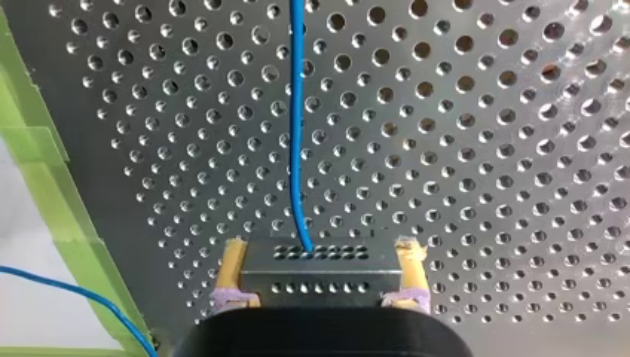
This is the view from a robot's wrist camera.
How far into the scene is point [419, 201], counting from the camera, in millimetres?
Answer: 273
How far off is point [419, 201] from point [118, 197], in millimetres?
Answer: 202
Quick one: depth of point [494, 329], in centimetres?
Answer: 31.8
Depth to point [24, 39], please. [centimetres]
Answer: 25.5
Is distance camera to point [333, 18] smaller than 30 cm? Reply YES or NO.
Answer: YES.
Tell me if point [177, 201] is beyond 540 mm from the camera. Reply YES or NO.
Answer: NO.
